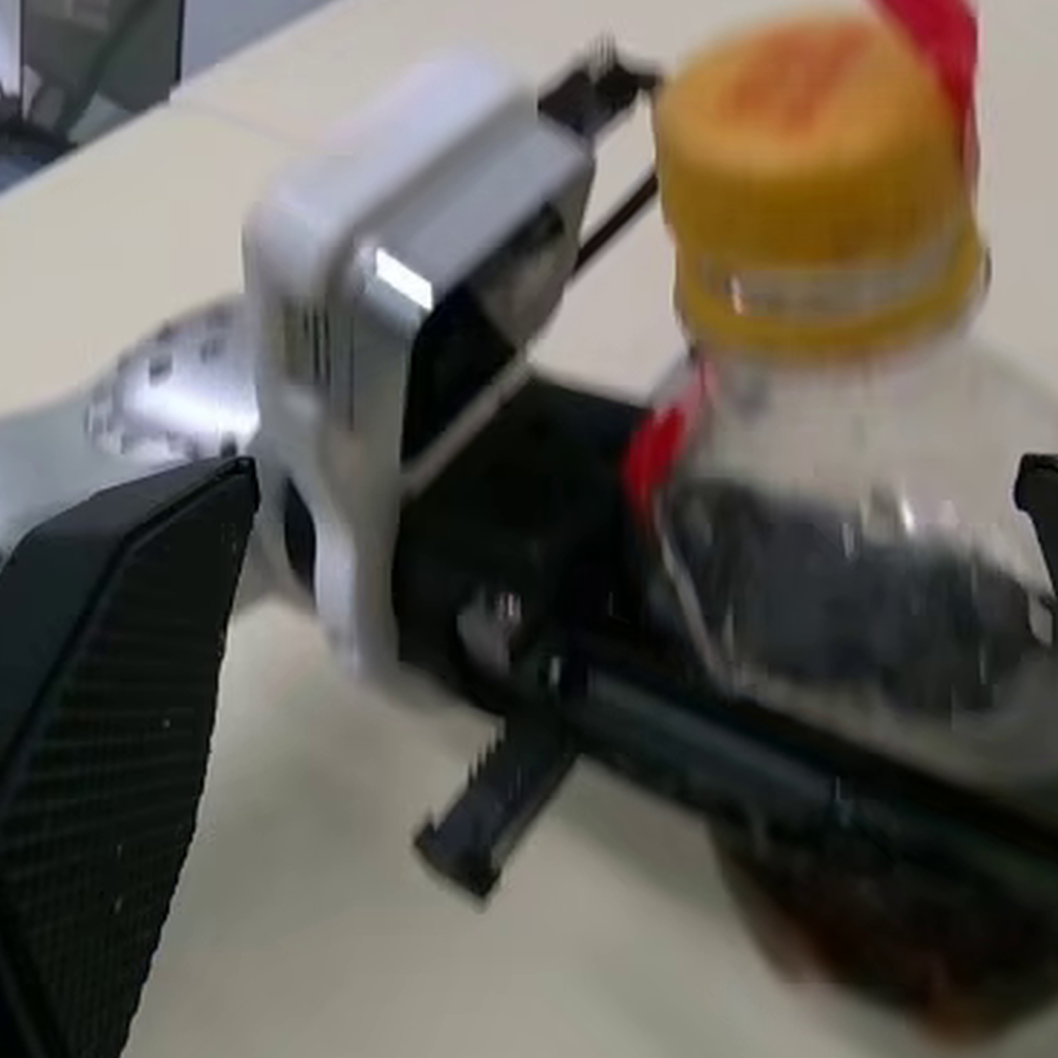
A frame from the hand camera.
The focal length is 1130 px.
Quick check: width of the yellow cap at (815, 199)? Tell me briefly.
Side to side, the width of the yellow cap at (815, 199) is about 2.9 cm.
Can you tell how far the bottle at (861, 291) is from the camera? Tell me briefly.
Along the camera's viewing axis, the bottle at (861, 291) is 11.3 cm out.
